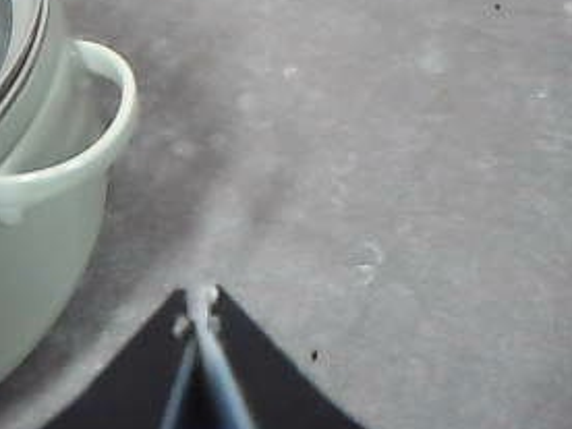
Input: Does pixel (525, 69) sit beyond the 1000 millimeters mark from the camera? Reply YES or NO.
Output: NO.
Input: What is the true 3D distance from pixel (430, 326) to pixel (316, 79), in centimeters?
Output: ~15.2 centimeters.
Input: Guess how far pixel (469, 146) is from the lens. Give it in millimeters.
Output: ~458 millimeters.
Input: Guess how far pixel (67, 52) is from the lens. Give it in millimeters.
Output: ~333 millimeters.
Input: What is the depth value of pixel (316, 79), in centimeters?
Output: ~48.7 centimeters.
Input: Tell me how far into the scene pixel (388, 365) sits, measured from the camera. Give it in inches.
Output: ~15.3 inches.
